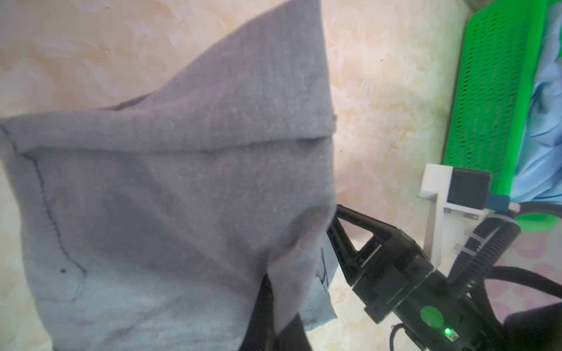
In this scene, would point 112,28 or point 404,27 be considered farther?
point 404,27

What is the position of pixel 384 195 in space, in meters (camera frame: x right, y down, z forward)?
(0.173, 0.029, 0.306)

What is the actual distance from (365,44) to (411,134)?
0.503ft

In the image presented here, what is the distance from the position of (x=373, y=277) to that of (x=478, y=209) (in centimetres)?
10.1

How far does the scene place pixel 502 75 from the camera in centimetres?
28.5

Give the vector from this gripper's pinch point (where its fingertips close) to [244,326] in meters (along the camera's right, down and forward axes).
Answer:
(-0.024, 0.072, 0.076)

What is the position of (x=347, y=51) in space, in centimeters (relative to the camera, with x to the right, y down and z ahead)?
(9.5, -14.8, 25.1)

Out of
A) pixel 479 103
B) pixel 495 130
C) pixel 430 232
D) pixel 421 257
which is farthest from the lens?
pixel 479 103

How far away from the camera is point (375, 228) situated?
0.187 m

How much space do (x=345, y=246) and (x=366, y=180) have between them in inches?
4.62

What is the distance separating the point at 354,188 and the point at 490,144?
21.4cm

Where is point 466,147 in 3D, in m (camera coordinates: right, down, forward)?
(0.314, -0.042, 0.319)

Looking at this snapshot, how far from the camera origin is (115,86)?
16.0 centimetres

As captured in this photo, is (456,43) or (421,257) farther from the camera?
(456,43)

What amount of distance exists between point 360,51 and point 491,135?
23.1cm

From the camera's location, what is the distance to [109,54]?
156 millimetres

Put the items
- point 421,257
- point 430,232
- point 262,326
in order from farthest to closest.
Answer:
point 430,232 > point 421,257 > point 262,326

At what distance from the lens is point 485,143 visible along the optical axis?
0.970ft

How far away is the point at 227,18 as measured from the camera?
189 mm

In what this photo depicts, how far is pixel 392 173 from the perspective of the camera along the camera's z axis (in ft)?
1.014

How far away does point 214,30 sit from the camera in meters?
0.185

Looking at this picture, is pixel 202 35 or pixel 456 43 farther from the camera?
pixel 456 43

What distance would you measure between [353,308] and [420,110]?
0.315 meters

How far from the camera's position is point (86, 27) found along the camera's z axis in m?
0.149

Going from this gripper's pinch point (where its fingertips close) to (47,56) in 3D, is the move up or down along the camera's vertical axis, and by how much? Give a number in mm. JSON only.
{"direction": "up", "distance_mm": 132}

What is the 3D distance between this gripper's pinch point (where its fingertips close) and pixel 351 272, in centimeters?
12.9

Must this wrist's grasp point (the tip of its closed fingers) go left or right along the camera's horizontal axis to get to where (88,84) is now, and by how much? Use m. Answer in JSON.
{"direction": "left", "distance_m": 0.143}
